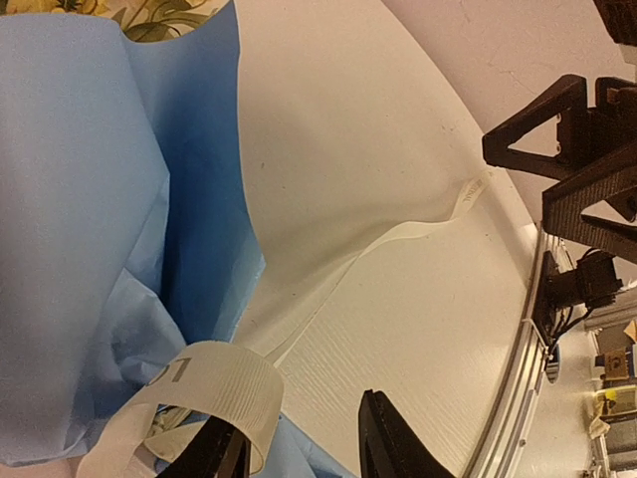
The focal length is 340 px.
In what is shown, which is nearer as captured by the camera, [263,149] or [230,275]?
[230,275]

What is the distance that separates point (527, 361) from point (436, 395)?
8.37 inches

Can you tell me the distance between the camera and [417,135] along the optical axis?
0.417 metres

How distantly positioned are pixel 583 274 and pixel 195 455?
0.587 metres

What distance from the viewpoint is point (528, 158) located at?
15.8cm

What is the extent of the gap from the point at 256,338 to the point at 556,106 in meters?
0.230

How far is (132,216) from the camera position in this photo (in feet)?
0.315

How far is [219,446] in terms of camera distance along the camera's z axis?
0.208ft

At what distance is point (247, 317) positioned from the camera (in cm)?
21.7

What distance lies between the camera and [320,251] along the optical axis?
26.9 centimetres

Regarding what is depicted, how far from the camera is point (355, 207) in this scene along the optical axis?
307 mm

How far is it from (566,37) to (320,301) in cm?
60.8

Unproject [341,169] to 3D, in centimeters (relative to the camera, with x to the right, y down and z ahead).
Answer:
(3.0, -5.9, 31.4)

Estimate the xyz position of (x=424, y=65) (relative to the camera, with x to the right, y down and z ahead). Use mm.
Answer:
(203, -296, 527)

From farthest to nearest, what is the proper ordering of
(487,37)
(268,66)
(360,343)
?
(487,37)
(268,66)
(360,343)

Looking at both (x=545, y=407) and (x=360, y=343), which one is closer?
(x=360, y=343)

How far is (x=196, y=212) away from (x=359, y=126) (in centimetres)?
24.5

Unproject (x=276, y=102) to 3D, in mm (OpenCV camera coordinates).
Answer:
(-31, -121, 297)

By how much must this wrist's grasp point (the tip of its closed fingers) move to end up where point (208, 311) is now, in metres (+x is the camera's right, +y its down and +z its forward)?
(-0.046, -0.017, 0.051)

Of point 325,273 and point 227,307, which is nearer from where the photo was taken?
point 227,307

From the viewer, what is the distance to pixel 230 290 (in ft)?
0.471

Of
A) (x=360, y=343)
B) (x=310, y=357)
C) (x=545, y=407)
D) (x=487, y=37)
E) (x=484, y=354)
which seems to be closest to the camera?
(x=310, y=357)

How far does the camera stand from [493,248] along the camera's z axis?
440mm

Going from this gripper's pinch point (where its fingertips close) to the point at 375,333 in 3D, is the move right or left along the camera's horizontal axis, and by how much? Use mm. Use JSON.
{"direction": "right", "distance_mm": 55}

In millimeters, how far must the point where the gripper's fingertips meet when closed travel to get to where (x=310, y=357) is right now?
144

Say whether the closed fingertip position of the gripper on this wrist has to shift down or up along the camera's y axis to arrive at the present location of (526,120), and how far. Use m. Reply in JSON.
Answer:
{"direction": "up", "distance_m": 0.111}

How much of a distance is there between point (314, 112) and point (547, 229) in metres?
0.259
